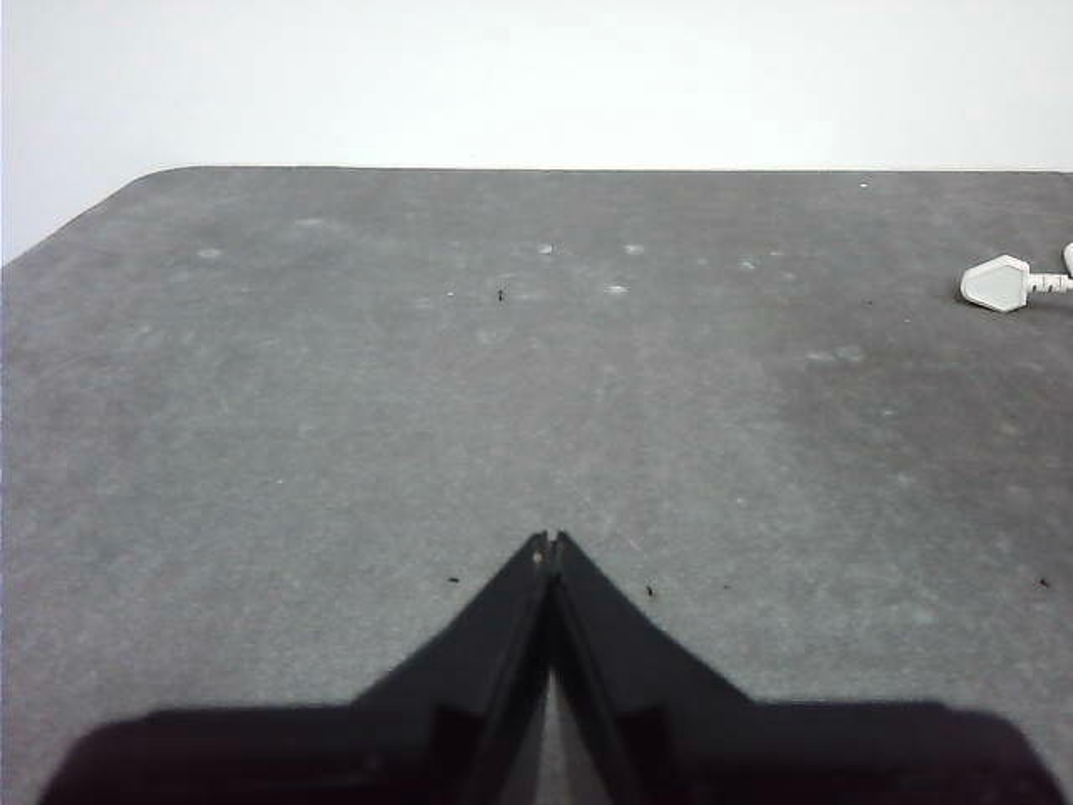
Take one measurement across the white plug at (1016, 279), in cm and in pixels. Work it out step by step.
Actual span ≈ 3.1 cm
Opposite edges: (1012, 256), (1022, 307)
Apparent span = sqrt((1022 - 1012)^2 + (307 - 256)^2) = 52 px
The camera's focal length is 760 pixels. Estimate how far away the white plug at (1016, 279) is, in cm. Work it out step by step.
Depth = focal length * actual span / apparent span = 760 * 3.1 / 52 = 45.3 cm
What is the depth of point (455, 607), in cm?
26.6
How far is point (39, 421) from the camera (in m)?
0.358
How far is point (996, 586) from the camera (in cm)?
27.9
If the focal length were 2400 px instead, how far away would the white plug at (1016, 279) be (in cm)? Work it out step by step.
Depth = focal length * actual span / apparent span = 2400 * 3.1 / 52 = 143.1 cm
